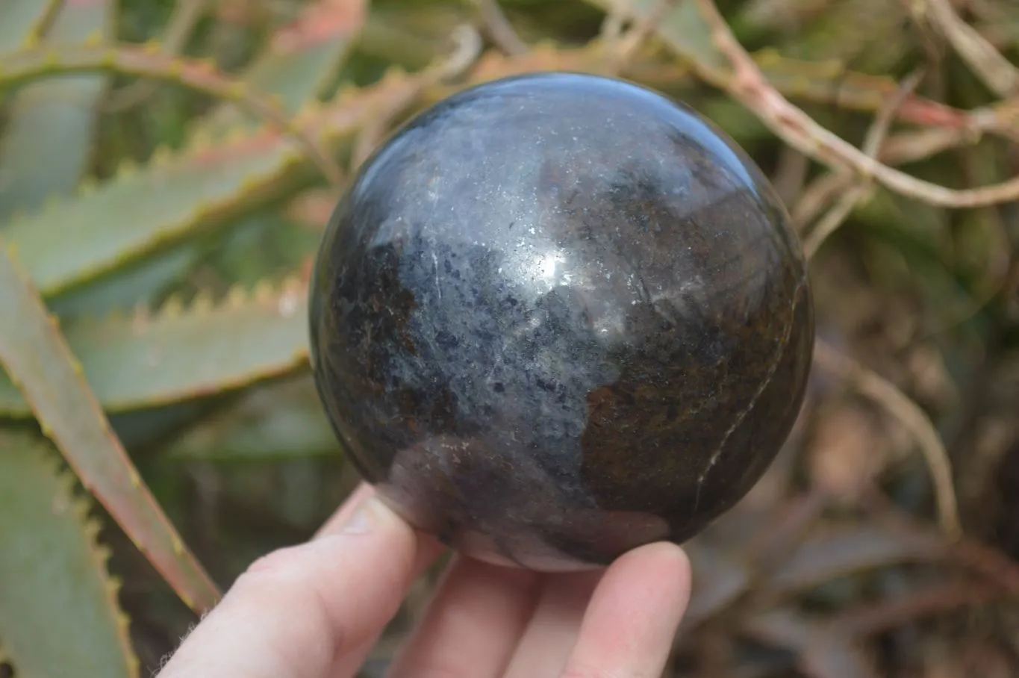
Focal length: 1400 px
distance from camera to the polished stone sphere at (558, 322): 24 cm.
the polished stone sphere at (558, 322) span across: 9 cm.
